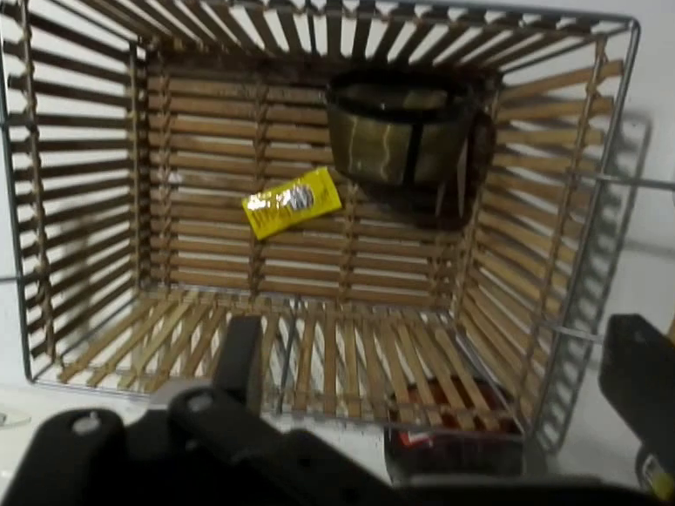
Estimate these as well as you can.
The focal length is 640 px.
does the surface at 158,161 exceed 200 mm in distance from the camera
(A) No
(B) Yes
(B) Yes
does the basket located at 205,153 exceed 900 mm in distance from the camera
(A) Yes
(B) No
(B) No
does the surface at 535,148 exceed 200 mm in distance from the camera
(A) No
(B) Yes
(B) Yes
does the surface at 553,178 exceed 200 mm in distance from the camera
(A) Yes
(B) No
(A) Yes
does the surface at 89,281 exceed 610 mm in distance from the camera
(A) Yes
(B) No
(B) No
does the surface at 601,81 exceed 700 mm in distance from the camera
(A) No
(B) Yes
(A) No
